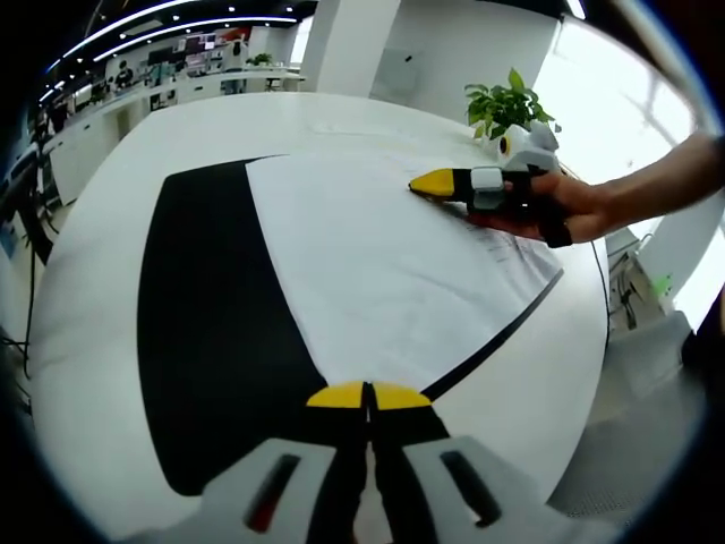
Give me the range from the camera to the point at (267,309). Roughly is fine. 0.14 m.
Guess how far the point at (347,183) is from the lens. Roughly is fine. 0.26 m.
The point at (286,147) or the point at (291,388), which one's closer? The point at (291,388).
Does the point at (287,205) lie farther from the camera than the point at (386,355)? Yes.
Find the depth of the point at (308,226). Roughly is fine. 0.20 m.
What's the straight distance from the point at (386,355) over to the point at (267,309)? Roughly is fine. 0.08 m.
